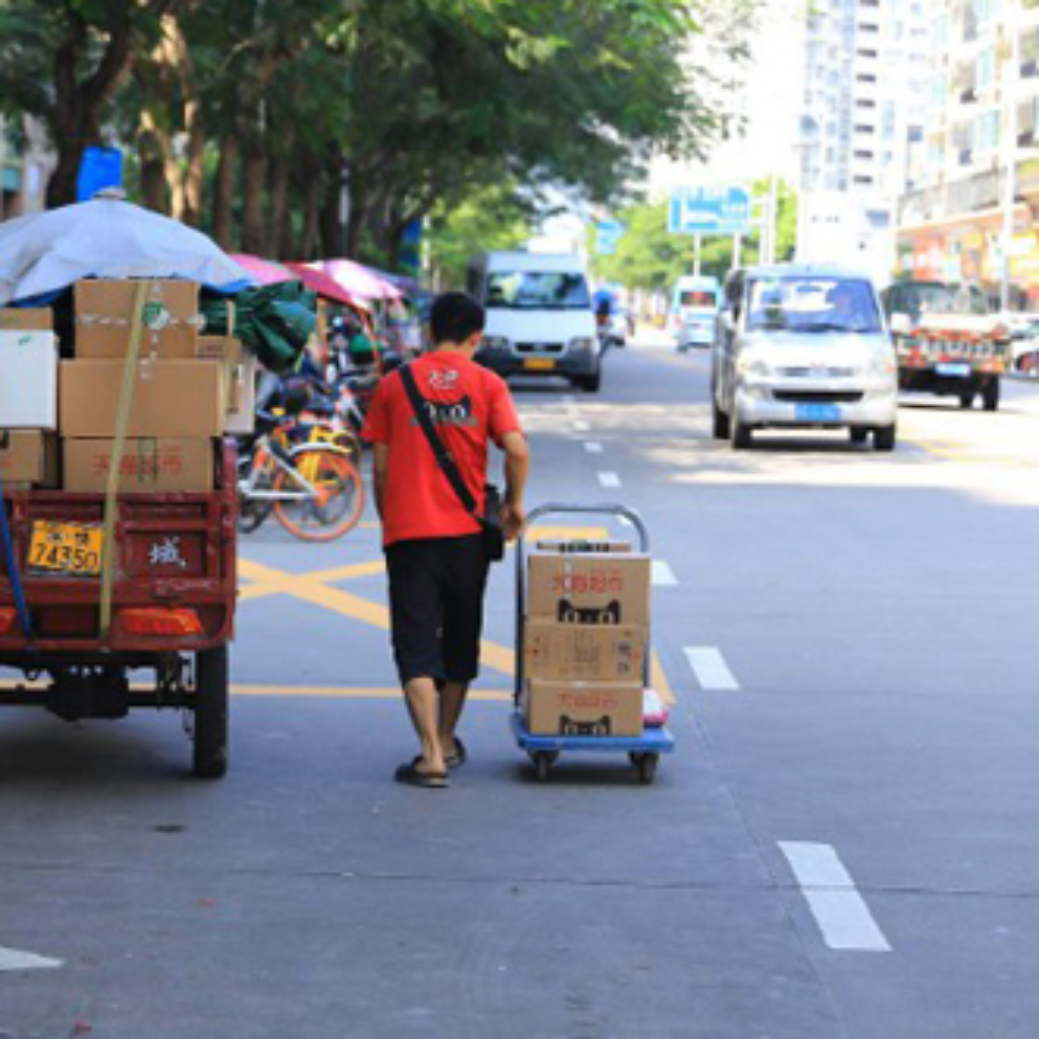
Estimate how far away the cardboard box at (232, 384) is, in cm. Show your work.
Opposite edges: (215, 334), (249, 433)
Real size ~ 40.1 cm
Size in pixels = sqrt((249 - 215)**2 + (433 - 334)**2) = 105 px
Focal length ~ 2700 px
Distance from the camera = focal length * real size / size in pixels = 2700 * 40.1 / 105 = 1031.1 cm
